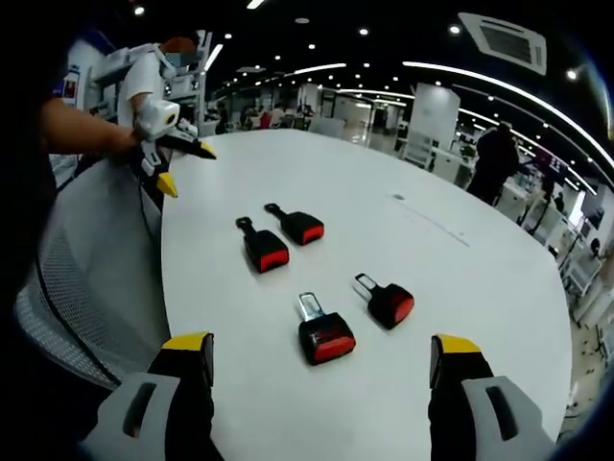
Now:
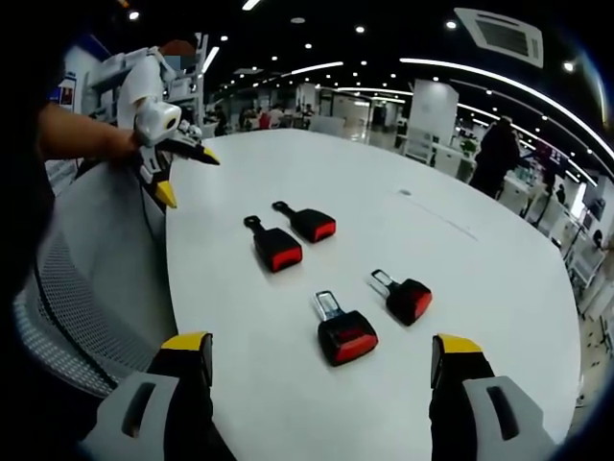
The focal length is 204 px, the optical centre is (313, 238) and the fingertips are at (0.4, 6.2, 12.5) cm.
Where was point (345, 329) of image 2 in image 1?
[325, 331]
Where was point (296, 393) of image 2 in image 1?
[276, 390]
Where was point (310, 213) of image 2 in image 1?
[300, 216]
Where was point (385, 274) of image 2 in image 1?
[369, 278]
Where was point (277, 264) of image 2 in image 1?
[264, 265]
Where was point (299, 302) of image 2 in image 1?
[284, 302]
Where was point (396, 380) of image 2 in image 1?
[374, 382]
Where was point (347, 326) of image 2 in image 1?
[326, 327]
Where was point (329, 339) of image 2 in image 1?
[309, 339]
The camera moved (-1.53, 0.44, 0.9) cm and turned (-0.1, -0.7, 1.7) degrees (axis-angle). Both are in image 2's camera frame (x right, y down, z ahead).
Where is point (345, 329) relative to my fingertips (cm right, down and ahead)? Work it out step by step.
Same point in image 1: (325, 331)
Lens distortion: too large to triangulate
Depth ≈ 18.6 cm
Right of the camera ≈ 3.2 cm
Down from the camera ≈ 9.1 cm
From the fingertips = (right, down, depth) - fingertips = (3.2, 9.1, 18.6) - (0.4, 6.2, 12.5) = (2.8, 2.9, 6.1) cm
Between the fingers? no
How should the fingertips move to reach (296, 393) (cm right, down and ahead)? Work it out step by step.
Same point in image 1: (276, 390)
Lens distortion: too large to triangulate
Depth ≈ 15.1 cm
Right of the camera ≈ -1.6 cm
Down from the camera ≈ 14.6 cm
From the fingertips = (right, down, depth) - fingertips = (-1.6, 14.6, 15.1) - (0.4, 6.2, 12.5) = (-2.0, 8.4, 2.6) cm
Between the fingers? no
